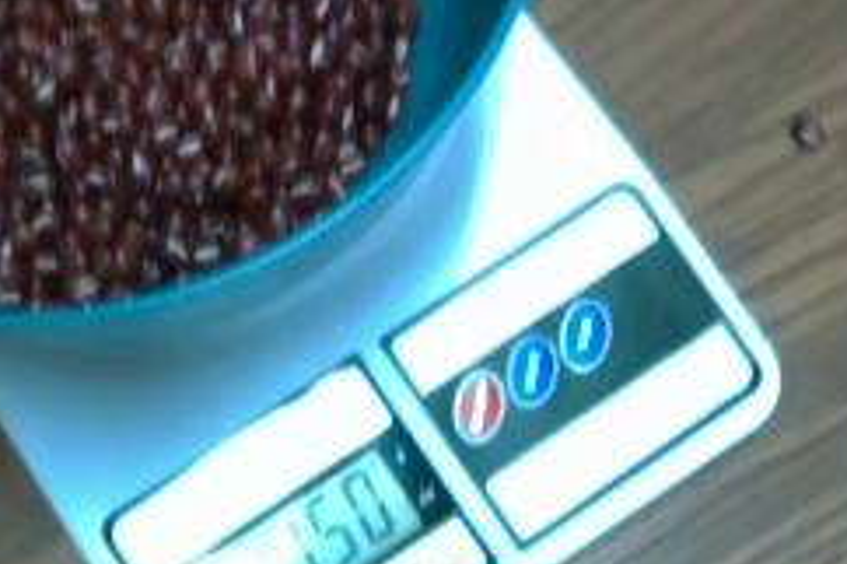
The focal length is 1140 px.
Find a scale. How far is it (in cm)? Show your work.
Location: (320, 471)
Edges: (90, 562), (663, 197)
Apparent span = √((663 - 90)² + (562 - 197)²) = 679 px
Real span ≈ 15.1 cm
Distance = focal length · real span / apparent span = 1140 · 15.1 / 679 = 25.4 cm
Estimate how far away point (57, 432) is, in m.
0.250
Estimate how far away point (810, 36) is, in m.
0.285
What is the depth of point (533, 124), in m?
0.259
